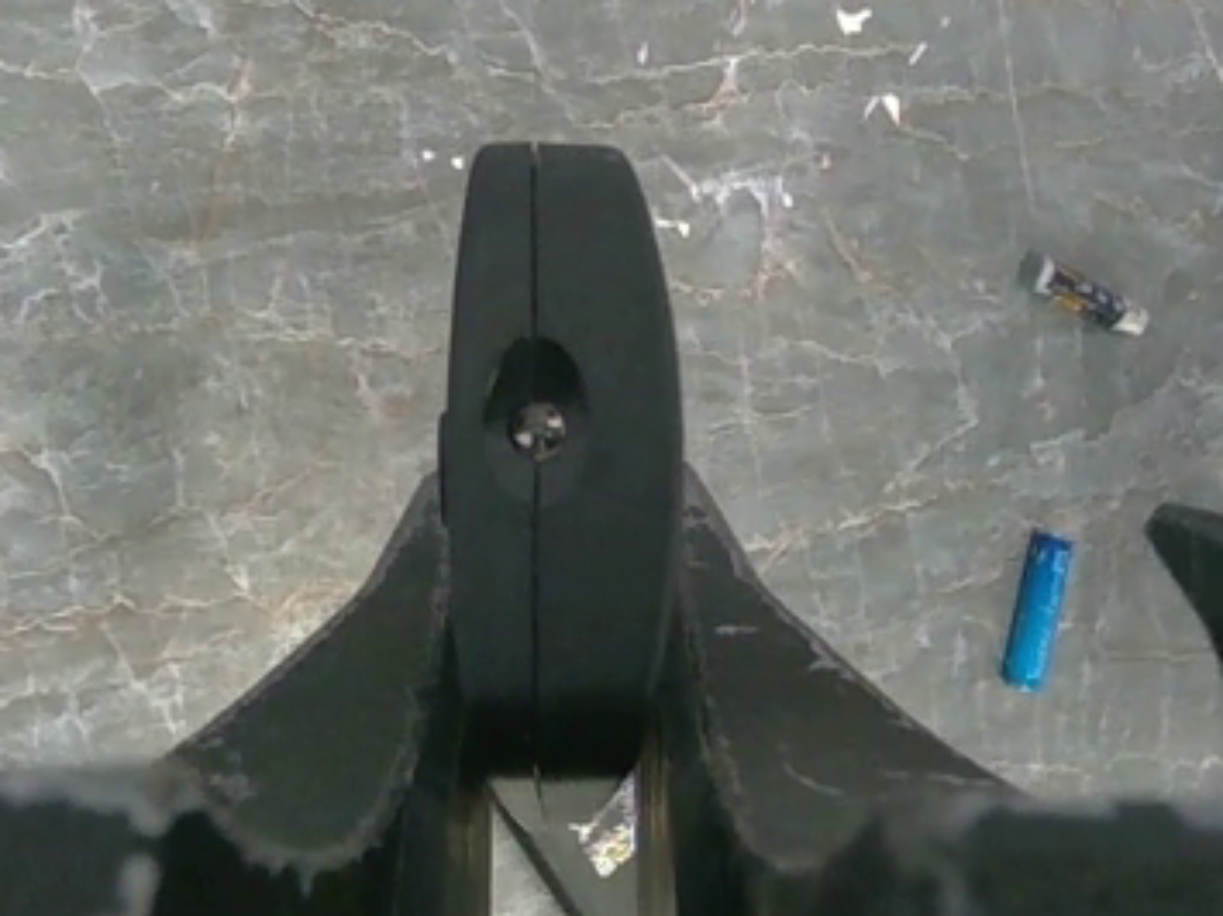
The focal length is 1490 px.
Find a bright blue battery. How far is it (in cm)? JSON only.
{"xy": [1045, 566], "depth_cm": 41.2}
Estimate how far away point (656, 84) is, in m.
0.364
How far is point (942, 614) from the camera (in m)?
0.401
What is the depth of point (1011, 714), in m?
0.412
